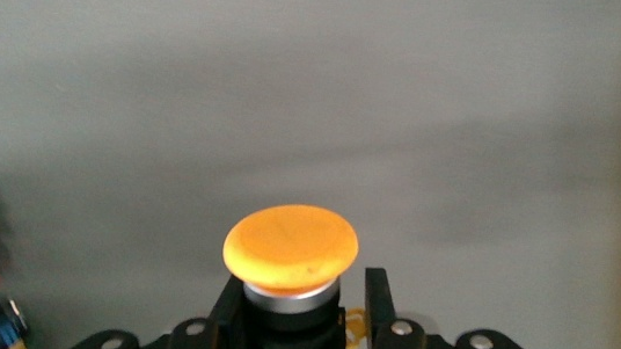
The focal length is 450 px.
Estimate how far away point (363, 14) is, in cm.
23.0
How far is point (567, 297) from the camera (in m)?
0.296
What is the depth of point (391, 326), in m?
0.118
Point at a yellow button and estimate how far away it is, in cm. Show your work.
Location: (289, 248)
Opposite edges: (224, 249), (357, 249)
Size in pixels = 357 - 224 = 133 px
True size ~ 3.8 cm
Depth = focal length * true size / size in pixels = 450 * 3.8 / 133 = 12.9 cm
